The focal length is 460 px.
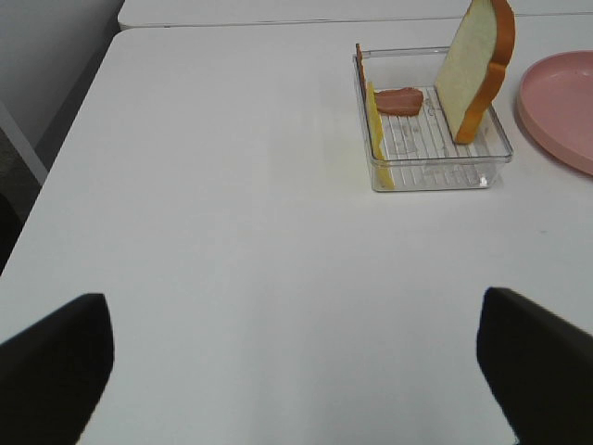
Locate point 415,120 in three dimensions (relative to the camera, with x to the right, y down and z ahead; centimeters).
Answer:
(14.2, -9.6, 53.9)

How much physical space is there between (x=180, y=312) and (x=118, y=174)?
0.189 m

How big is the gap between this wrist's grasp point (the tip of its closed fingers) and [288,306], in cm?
27.4

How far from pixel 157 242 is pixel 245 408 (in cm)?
17.8

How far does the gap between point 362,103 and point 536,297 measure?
252mm

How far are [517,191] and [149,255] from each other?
1.205ft

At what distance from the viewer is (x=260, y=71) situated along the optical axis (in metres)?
0.613

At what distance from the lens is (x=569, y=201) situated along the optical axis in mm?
455

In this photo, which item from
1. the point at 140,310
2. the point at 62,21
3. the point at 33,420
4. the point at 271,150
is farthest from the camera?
the point at 62,21

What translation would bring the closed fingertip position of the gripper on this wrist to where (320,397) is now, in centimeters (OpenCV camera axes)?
(1.9, 11.2, 21.8)

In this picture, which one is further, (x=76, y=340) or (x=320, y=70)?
(x=320, y=70)

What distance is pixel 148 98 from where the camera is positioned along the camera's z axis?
1.908 feet

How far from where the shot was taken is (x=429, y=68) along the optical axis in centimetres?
57.1

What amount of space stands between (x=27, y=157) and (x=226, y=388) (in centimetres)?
48.3

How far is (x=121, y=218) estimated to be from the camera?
0.457 metres

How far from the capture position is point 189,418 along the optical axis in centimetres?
33.3

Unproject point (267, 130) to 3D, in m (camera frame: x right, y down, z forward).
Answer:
(-0.032, -0.085, 0.537)

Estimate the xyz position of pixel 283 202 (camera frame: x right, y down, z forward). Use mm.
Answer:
(-11, 0, 464)

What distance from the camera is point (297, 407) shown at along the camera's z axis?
0.335m

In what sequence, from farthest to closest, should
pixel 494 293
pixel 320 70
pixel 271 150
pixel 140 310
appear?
pixel 320 70 → pixel 271 150 → pixel 140 310 → pixel 494 293

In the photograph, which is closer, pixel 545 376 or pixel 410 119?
pixel 545 376

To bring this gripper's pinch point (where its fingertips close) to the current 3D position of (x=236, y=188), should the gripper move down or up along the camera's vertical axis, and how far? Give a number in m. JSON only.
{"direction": "up", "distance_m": 0.046}

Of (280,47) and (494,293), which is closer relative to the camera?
(494,293)

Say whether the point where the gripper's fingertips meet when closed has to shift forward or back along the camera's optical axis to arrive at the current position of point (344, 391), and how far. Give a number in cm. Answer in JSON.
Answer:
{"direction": "forward", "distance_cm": 22.0}

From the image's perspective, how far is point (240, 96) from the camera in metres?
0.579

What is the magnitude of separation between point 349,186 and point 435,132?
13.2cm

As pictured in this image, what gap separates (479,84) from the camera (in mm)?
455
